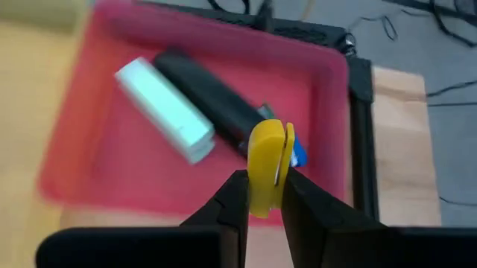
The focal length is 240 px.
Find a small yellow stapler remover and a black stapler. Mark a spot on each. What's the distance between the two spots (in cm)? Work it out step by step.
Small yellow stapler remover: pixel (269, 161), depth ≈ 8.7 cm
Black stapler: pixel (212, 100), depth ≈ 24.8 cm
Difference across the image ≈ 5.8 cm
Depth difference = 24.8 − 8.7 = 16.1 cm
Distance = √(difference across the image² + depth difference²) = √(5.8² + 16.1²) = 17.1 cm
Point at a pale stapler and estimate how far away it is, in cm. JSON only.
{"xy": [165, 112], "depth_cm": 23.0}
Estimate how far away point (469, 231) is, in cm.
3.4
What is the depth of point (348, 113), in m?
0.32
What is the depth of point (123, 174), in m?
0.26
